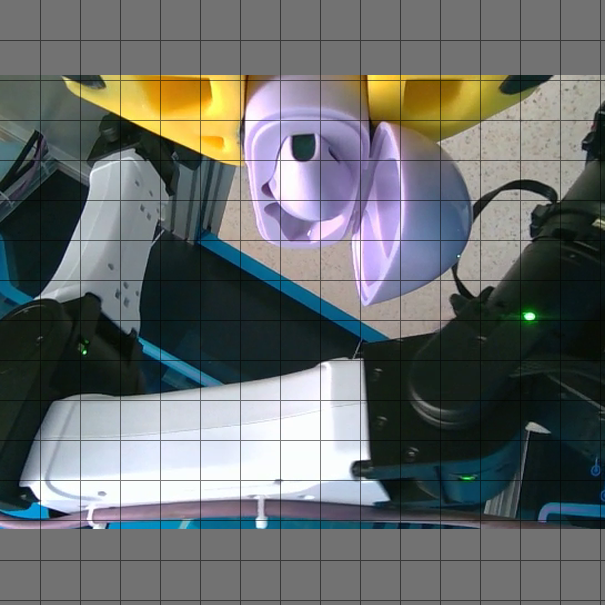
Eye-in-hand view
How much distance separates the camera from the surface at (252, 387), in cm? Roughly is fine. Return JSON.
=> {"value_cm": 22}
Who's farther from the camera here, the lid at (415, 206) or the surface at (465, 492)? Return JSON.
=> {"value": "surface at (465, 492)"}
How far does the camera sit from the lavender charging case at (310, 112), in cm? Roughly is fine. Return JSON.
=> {"value_cm": 6}
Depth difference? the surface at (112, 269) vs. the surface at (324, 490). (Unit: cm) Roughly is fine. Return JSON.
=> {"value_cm": 14}
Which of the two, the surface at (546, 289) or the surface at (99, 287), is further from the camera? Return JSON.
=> {"value": "surface at (99, 287)"}
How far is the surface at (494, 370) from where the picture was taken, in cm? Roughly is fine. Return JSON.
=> {"value_cm": 16}
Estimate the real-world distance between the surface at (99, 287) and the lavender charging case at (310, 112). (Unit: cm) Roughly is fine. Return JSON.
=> {"value_cm": 30}
